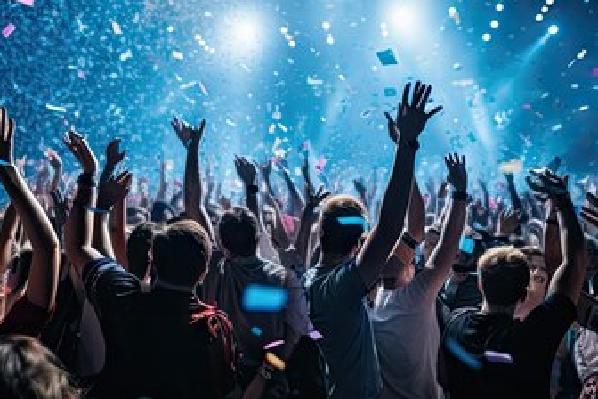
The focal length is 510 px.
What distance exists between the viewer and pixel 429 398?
2.77 metres

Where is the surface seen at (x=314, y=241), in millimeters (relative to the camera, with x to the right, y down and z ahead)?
(106, 319, 4014)

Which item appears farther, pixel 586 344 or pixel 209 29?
pixel 209 29

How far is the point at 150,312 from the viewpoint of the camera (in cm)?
191

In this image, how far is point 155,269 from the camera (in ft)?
6.48

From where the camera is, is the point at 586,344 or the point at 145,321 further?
the point at 586,344

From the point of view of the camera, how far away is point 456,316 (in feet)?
7.69

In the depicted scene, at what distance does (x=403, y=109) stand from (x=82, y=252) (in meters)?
1.46

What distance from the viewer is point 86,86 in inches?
612

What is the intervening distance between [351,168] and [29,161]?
11598mm

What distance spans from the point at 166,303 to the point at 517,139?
1767cm

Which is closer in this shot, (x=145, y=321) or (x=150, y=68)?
(x=145, y=321)

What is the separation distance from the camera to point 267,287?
2.76 m

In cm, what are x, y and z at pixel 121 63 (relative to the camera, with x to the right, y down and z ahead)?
(-622, -477, 1716)

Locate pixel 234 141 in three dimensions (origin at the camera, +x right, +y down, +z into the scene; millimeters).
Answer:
(-2723, -2402, 20760)

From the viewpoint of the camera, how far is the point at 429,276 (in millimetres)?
2622

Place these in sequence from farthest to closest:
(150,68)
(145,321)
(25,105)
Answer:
(150,68) → (25,105) → (145,321)

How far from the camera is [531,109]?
55.8 feet

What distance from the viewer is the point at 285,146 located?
2022cm

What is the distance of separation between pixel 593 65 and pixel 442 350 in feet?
48.9

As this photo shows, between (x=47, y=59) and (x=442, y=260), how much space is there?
1392 cm

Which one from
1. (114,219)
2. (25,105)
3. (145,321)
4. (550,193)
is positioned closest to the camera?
(145,321)

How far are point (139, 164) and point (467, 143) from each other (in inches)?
530
